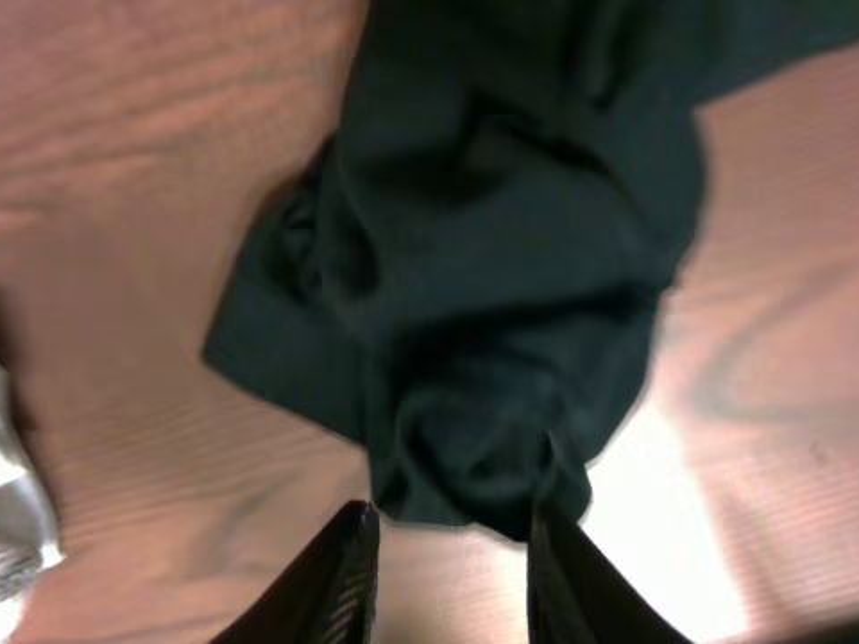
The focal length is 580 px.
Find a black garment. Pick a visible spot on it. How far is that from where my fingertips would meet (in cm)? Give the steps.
Where the fingertips would meet: at (435, 528), depth ≈ 9.5 cm
Black garment: at (455, 274), depth ≈ 26.2 cm
Ahead = object depth − fingertip depth = 26.2 − 9.5 = 16.7 cm
Right of the fingertips ≈ 0.7 cm
Down from the fingertips ≈ -5.5 cm
Total distance = √(ahead² + right² + down²) = √(16.7² + 0.7² + (-5.5)²) = 17.6 cm
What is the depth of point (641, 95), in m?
0.257
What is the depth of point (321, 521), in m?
0.335
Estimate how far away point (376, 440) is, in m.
0.292
